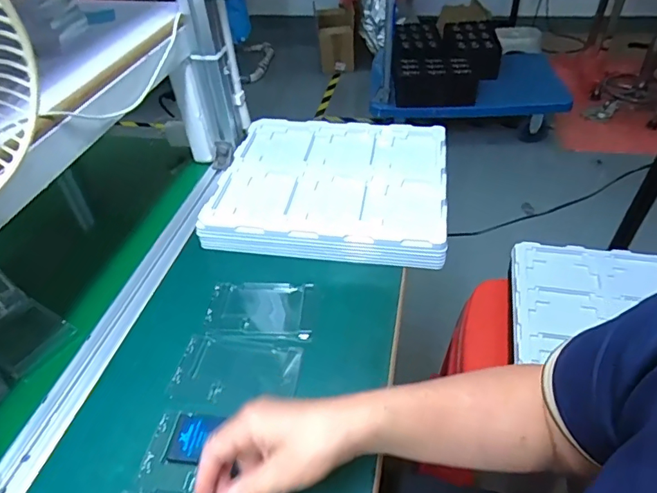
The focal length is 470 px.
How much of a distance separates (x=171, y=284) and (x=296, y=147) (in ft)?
0.961

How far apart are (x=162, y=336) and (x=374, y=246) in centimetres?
27.0

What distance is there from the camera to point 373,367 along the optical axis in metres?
0.493

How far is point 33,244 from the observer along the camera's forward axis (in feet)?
3.080

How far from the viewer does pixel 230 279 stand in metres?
0.607

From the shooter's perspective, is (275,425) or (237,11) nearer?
(275,425)

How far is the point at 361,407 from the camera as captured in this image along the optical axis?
35.9 cm

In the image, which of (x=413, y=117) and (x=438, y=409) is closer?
(x=438, y=409)

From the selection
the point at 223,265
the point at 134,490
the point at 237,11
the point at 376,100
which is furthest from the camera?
the point at 237,11

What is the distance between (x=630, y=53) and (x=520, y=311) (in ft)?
7.116

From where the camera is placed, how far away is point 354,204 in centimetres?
62.7

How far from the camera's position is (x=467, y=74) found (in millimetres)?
2012

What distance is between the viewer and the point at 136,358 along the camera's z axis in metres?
0.515

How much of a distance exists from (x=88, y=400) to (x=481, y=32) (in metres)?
2.261

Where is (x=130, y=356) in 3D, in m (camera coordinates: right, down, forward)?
(-0.219, 0.121, 0.522)

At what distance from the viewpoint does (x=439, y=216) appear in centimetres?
60.2

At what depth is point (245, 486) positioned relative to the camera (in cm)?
32.9

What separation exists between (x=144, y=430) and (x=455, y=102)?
1897 millimetres

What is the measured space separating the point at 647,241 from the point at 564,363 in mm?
1773

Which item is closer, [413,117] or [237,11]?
[413,117]

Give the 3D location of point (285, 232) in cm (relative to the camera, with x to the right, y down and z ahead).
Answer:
(-5.5, -1.8, 59.5)

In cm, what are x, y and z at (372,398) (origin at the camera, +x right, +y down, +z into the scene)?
(3.4, 11.8, 36.7)

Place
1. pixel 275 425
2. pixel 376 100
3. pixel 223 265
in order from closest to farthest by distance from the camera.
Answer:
1. pixel 275 425
2. pixel 223 265
3. pixel 376 100
